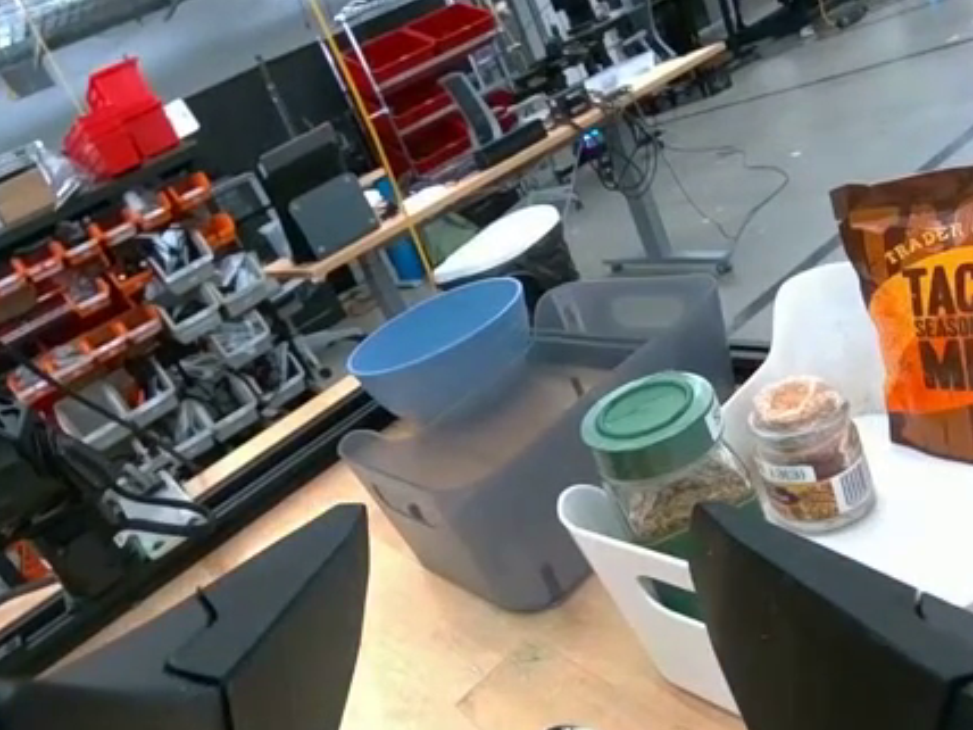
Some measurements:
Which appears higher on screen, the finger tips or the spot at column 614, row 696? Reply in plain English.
The finger tips are higher in the frame.
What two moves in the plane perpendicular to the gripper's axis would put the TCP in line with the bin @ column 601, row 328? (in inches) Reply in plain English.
In the gripper frame, pointing the fingers straight at the bin @ column 601, row 328 calls for a shift of 3.3 inches to the right and 2.7 inches down.
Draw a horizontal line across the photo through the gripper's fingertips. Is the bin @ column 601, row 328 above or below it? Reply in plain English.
The bin @ column 601, row 328 appears above the gripper's fingertips in the photo.
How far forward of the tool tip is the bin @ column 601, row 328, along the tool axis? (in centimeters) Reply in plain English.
In the gripper's forward direction, the gap from the tips to the bin @ column 601, row 328 measures 37.7 centimeters.
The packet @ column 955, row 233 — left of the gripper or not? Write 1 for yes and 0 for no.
0
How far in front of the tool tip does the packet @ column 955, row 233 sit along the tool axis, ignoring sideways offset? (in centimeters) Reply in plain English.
The forward offset of the packet @ column 955, row 233 from the gripper's fingertips along the gripper's axis is 17.6 centimeters.
